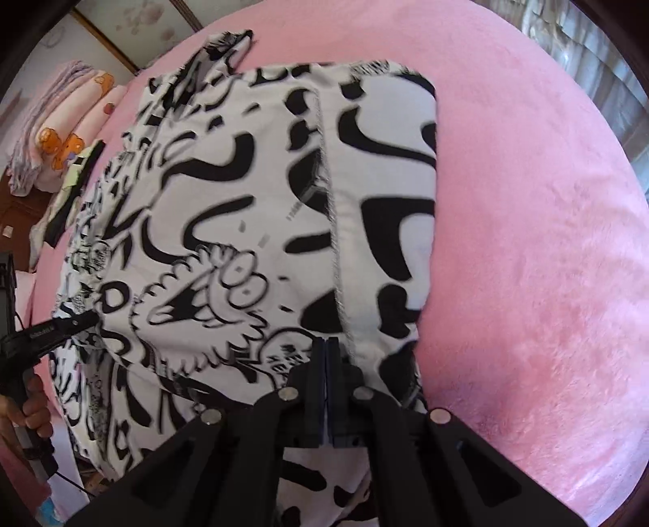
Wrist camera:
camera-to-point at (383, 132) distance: 133 millimetres
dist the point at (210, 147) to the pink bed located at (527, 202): 242 millimetres
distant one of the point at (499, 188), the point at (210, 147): The point at (210, 147)
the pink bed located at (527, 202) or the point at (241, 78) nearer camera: The pink bed located at (527, 202)
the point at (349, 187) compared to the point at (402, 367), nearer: The point at (402, 367)
